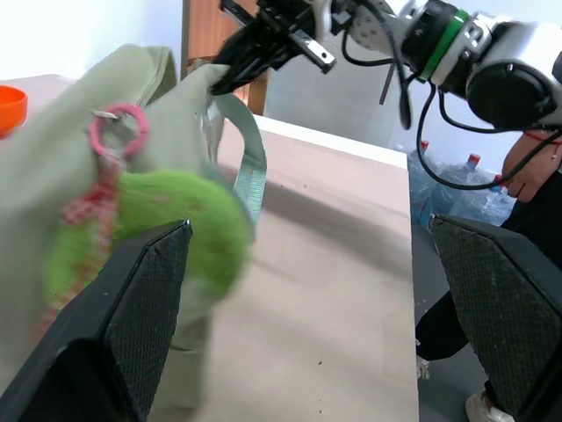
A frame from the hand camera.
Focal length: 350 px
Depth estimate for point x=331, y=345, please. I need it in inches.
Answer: 10.1
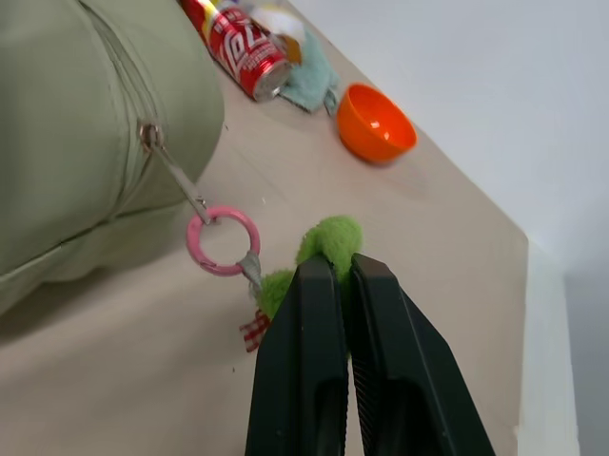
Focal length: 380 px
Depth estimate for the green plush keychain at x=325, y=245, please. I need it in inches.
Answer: 3.7
